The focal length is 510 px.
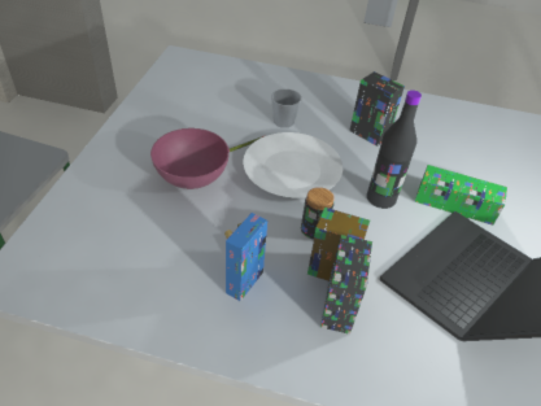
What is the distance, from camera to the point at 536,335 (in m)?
0.872

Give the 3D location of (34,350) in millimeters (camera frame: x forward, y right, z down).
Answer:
(1763, -842, 526)

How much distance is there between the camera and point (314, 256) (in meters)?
1.063

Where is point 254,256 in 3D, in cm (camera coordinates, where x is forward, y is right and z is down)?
(101.0, -3.1, 10.6)

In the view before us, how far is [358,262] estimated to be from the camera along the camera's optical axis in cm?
93.0

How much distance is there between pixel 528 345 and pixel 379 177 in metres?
0.474

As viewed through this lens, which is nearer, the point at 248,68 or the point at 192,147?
the point at 192,147

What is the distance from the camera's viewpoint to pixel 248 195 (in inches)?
50.27

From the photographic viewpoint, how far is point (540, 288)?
101.5 centimetres

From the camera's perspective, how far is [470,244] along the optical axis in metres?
1.188

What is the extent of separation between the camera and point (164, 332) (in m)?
0.986

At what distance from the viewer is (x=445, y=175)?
1.264m

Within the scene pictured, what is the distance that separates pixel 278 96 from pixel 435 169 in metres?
0.485

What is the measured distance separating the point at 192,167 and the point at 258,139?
201mm

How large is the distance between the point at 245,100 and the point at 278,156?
27.8 cm
